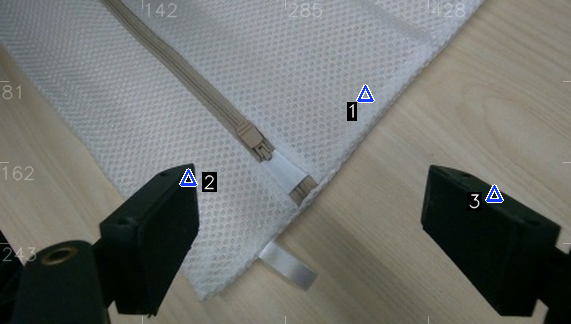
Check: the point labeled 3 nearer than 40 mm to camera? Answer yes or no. no
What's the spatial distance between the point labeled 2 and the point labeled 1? around 124 mm
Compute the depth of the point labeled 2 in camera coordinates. around 90 mm
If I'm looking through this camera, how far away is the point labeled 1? around 175 mm
